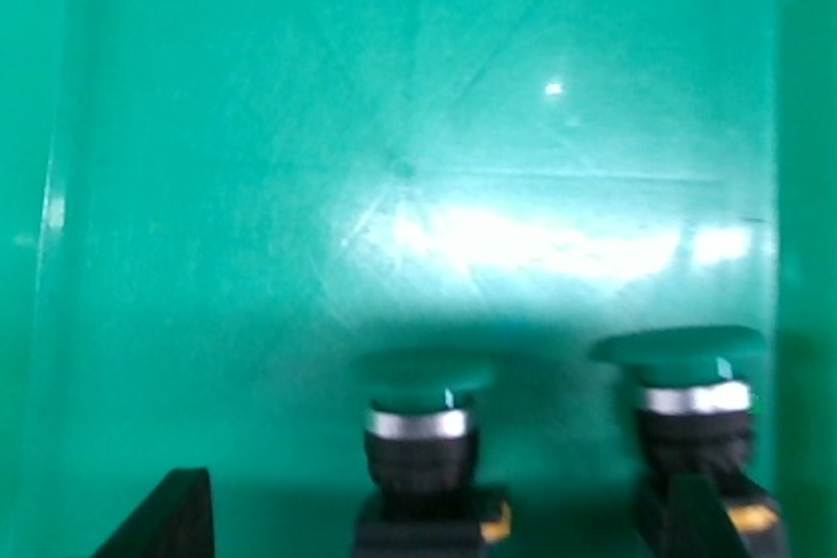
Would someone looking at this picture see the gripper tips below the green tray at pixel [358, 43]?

Yes.

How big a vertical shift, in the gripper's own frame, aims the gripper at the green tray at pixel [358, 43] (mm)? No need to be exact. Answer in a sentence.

Seen from the wrist camera, the green tray at pixel [358, 43] sits off the gripper axis vertically, at 101 millimetres up.

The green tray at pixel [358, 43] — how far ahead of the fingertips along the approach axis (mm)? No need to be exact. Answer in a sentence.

Along where the gripper points, the separation between its tips and the green tray at pixel [358, 43] is 79 millimetres.

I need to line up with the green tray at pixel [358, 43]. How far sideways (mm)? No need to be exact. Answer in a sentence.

For the fingers to line up with the green tray at pixel [358, 43], the hand should shift 30 millimetres to the left.

